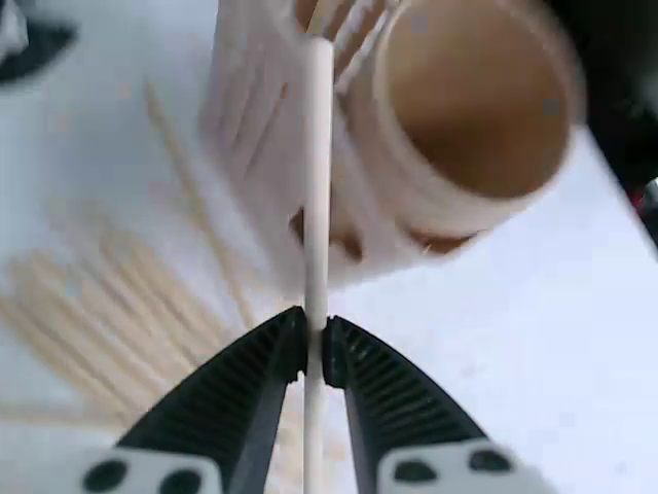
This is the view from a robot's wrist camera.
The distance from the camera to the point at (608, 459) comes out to 37.8 cm.
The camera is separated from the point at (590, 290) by 40.9 cm.
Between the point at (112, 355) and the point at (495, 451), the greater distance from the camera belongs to the point at (112, 355).
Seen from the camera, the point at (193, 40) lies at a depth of 32.7 cm.
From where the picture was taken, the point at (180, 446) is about 8.2 cm away.
